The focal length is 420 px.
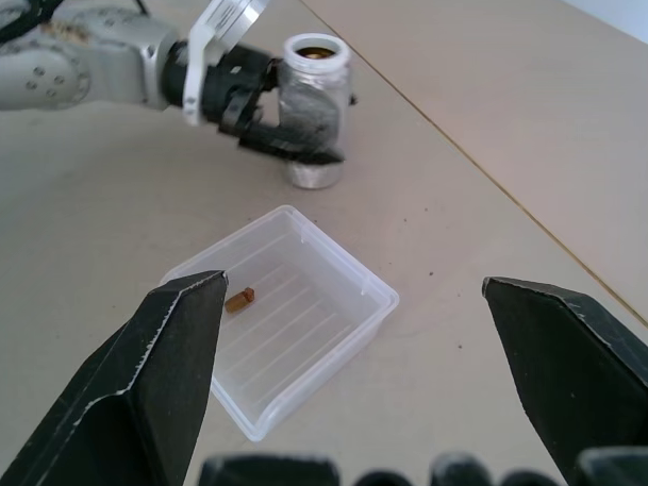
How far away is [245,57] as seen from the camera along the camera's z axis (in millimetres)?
303

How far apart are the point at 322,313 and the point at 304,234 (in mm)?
55

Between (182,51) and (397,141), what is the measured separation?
20.2cm

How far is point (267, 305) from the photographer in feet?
0.92

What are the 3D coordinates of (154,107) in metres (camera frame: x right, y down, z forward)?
(-0.128, -0.102, 0.316)

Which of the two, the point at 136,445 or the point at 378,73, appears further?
the point at 378,73

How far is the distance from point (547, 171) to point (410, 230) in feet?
0.51

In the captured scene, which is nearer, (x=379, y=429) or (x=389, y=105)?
(x=379, y=429)

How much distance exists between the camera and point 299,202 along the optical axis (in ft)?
1.11

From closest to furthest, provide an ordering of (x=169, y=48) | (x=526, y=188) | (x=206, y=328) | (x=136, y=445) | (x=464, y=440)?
(x=136, y=445) < (x=206, y=328) < (x=464, y=440) < (x=169, y=48) < (x=526, y=188)

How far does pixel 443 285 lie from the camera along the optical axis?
296mm

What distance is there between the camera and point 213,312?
0.309 ft

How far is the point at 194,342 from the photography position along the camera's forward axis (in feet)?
0.26

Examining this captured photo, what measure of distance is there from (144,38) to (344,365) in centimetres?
25.3

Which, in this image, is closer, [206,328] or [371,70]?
[206,328]

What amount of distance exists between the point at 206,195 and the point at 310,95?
0.374 ft

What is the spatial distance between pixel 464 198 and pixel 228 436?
0.842 ft

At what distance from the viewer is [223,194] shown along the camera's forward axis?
0.34 metres

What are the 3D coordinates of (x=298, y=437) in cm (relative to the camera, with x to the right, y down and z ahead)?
(-1.4, 10.6, 22.6)

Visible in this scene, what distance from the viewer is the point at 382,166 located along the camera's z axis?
0.37 meters

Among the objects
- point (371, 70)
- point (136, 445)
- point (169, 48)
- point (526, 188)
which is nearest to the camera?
point (136, 445)

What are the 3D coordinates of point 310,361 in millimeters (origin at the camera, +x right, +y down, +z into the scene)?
(-8, 72, 255)

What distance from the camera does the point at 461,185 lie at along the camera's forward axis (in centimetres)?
36.4
